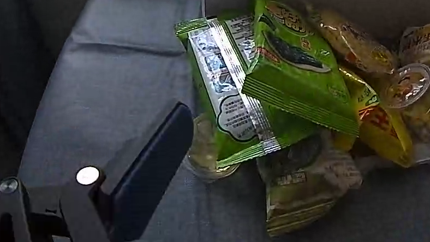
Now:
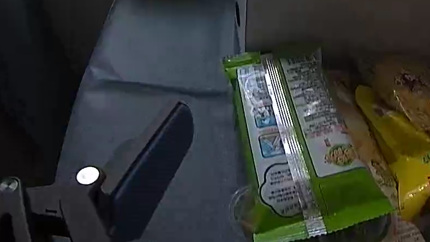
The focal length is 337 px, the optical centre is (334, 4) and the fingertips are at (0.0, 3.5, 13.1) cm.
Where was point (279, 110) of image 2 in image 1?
[229, 55]
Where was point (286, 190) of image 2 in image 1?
[240, 116]
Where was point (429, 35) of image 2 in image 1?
[373, 1]
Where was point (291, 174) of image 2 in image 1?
[243, 102]
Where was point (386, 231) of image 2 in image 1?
[316, 156]
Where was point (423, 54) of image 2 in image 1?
[371, 23]
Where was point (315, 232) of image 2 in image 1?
[270, 150]
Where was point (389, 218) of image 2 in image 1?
[320, 143]
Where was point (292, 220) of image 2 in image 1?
[249, 143]
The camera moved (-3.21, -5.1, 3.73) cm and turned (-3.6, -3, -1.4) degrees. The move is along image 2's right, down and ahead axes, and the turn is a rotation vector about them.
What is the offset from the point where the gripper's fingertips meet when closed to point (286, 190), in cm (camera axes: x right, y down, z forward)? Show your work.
Same point in image 1: (240, 116)
Lens distortion: too large to triangulate
Estimated depth ≈ 16.6 cm
Right of the camera ≈ -2.6 cm
Down from the camera ≈ 10.4 cm
From the fingertips = (right, down, depth) - fingertips = (-2.6, 10.4, 16.6) - (0.0, 3.5, 13.1) = (-2.6, 6.9, 3.5) cm
Would the fingertips close on that exact spot? no
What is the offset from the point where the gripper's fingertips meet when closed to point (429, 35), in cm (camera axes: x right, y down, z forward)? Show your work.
Same point in image 1: (373, 1)
Lens distortion: small
With the camera's turn undone = (373, 1) rotated by (3.6, 3, 1.4) degrees = (391, -19)
Disparity in y = -19 - 35 = -54 px
Pixels from centre = -19 - 4 = -23 px
Depth = (focal length × move down - pixels from centre × move ahead) / disparity = (337 × (-5.1) - (-23) × 3.73) / (-54) = (-1718.7 - (-85.79)) / (-54) = -1632.91 / (-54) = 30.2 cm
Right of the camera ≈ 8.9 cm
Down from the camera ≈ 2.8 cm
From the fingertips = (right, down, depth) - fingertips = (8.9, 2.8, 30.2) - (0.0, 3.5, 13.1) = (8.9, -0.7, 17.1) cm
Would the fingertips close on that exact spot? no
